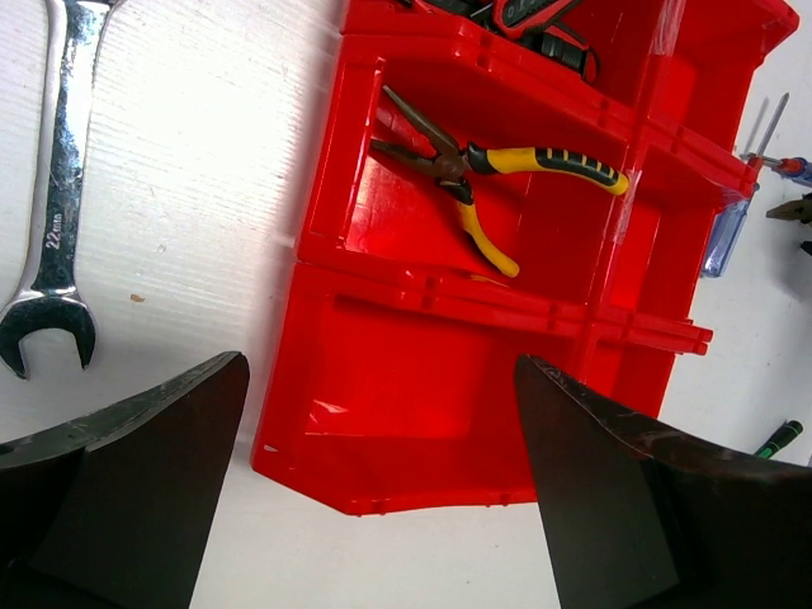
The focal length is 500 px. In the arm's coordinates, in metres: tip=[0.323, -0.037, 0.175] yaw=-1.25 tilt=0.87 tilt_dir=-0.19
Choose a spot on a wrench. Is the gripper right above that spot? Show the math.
Wrench: pixel (46, 301)
Spot straight below the gripper: (251, 300)
Gap right in the image ≈ -0.099 m
Gap up in the image ≈ 0.007 m
Image right, in the arm's axes = (cos(yaw), sin(yaw)) = (cos(-1.25), sin(-1.25)) = (0.315, -0.949)
Image up, in the arm's axes = (-sin(yaw), cos(yaw)) = (0.949, 0.315)
Move = gap right × image right + gap up × image up = -0.099 × (0.315, -0.949) + 0.007 × (0.949, 0.315) = (-0.025, 0.096) m
Target = tip + move = (0.323, -0.037) + (-0.025, 0.096) = (0.298, 0.059) m
Length of the move = √((-0.025)² + 0.096²) = 0.099 m
Lined up (within 0.02 m)? 0.099 ≥ 0.02, so no
